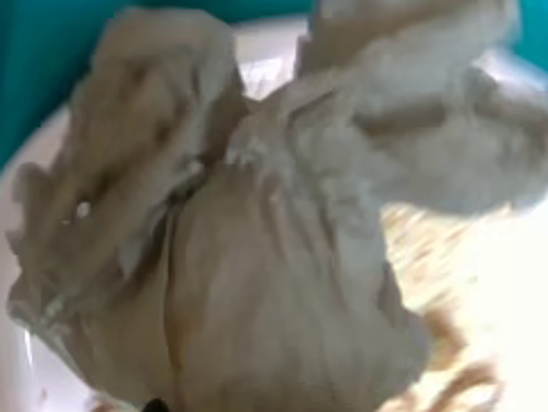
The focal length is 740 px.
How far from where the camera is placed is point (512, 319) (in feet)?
0.66

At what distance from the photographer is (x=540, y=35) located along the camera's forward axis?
18.4cm

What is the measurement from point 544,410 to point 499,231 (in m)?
0.06

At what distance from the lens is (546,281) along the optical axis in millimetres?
197

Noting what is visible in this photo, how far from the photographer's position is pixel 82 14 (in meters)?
0.17

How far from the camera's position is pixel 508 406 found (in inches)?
8.42

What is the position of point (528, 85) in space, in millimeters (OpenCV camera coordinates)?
(56, -27, 171)

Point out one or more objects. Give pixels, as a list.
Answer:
- crumpled silver foil (255, 221)

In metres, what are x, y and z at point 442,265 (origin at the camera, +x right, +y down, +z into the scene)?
(0.041, 0.015, 0.192)

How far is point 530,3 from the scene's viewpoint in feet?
0.59

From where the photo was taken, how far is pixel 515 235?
192 mm

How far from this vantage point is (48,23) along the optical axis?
0.576 feet
